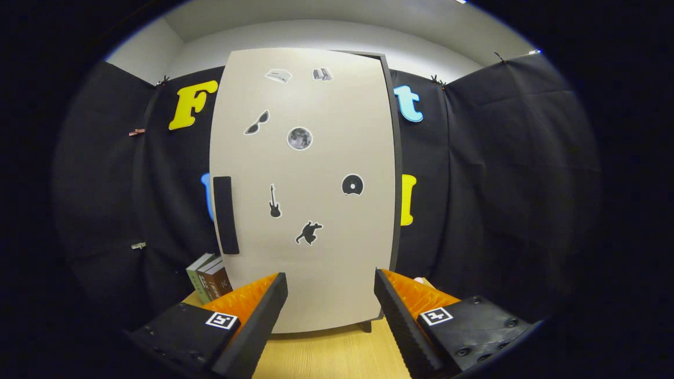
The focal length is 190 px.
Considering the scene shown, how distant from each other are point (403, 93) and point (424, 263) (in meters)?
0.48

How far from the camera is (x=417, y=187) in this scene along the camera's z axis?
15.88 inches

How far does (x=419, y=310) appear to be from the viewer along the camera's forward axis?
0.232 feet

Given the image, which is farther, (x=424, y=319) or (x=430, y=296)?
(x=430, y=296)

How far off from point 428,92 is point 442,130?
12.0cm

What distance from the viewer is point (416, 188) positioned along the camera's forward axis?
0.40 metres

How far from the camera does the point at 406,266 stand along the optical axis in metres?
0.42

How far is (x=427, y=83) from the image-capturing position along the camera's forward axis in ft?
1.27

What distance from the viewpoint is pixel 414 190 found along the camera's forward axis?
0.40 m

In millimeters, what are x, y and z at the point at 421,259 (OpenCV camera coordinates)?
(219, 202, 422)

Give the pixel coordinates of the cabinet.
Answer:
[392, 170]

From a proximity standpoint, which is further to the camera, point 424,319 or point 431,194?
point 431,194

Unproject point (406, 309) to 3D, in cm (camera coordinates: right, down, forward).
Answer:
(3.6, 7.0, 7.4)

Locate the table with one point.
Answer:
(325, 361)

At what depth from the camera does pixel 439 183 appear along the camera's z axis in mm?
410

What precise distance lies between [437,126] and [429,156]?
93mm

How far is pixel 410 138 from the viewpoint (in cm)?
39.2

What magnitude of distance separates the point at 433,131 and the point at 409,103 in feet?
0.31

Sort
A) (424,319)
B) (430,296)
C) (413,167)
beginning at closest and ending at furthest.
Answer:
(424,319) → (430,296) → (413,167)
